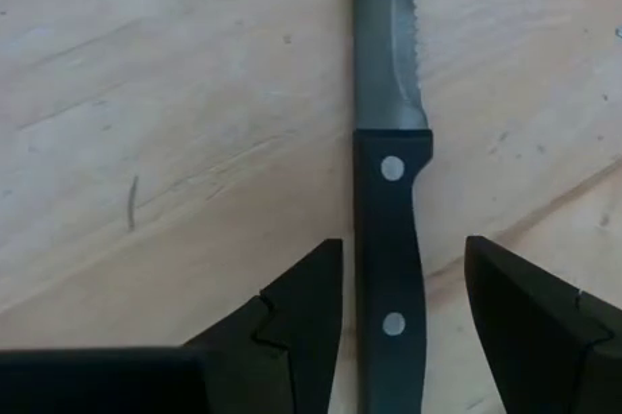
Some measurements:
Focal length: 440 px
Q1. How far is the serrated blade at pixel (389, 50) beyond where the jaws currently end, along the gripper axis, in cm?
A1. 2.0 cm

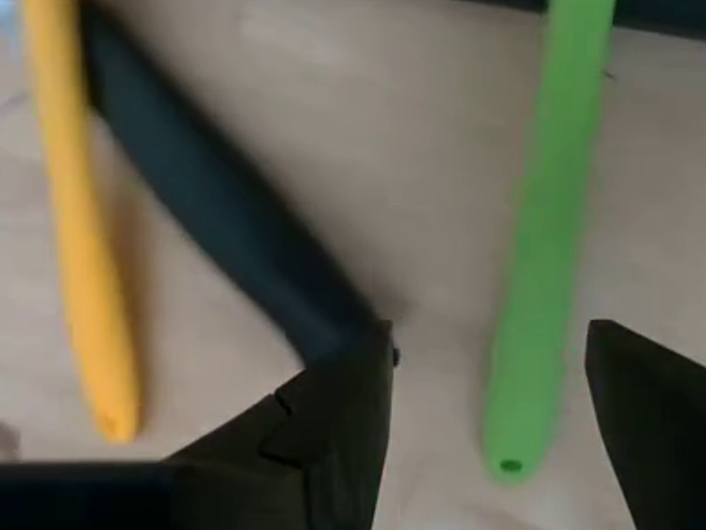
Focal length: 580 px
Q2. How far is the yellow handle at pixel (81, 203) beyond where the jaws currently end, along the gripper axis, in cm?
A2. 2.7 cm

